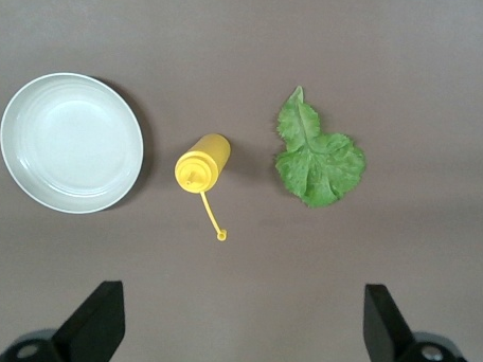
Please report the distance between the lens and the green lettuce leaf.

About 57.5 cm

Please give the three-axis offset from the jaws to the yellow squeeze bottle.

Left 6.5 cm; up 0.4 cm; forward 27.6 cm

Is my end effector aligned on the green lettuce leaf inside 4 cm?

No

